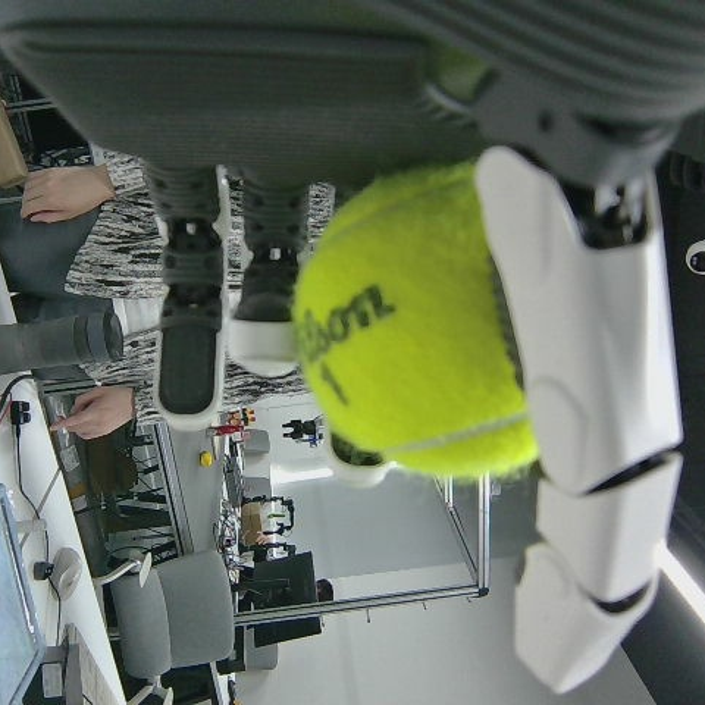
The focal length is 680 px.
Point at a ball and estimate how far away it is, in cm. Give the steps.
Location: (406, 363)
Opposite edges: (368, 187), (434, 474)
Apparent span = sqrt((434 - 368)^2 + (474 - 187)^2) = 294 px
Physical span ≈ 4.9 cm
Distance from the camera = focal length * physical span / apparent span = 680 * 4.9 / 294 = 11.3 cm
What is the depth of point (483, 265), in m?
0.099
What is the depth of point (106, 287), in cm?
130.1
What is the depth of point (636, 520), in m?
0.080
